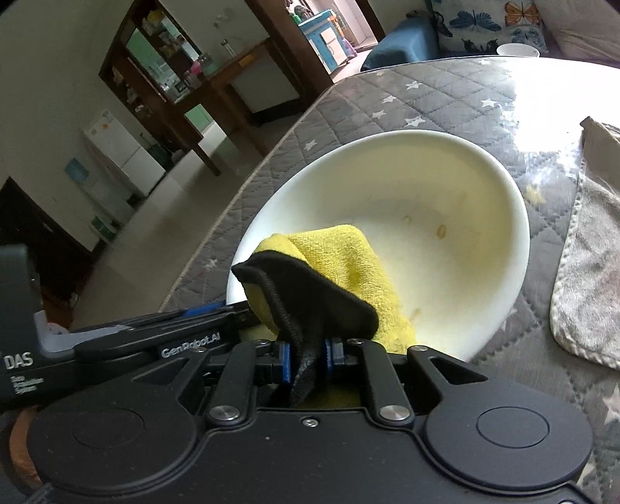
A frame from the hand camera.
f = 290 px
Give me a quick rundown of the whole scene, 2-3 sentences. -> A black gripper holds a yellow and black cloth at a large white bowl with a few brownish stains inside. The bowl sits on a table with a grey quilted, star-patterned cover, and a greyish cloth lies to the right. Behind it is a room with a tiled floor, wooden furniture, a small white cabinet or fridge-like unit, and a sofa with a butterfly-print cushion.
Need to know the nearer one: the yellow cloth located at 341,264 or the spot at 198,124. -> the yellow cloth located at 341,264
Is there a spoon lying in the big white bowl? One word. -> No
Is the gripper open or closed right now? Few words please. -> Closed on a cloth.
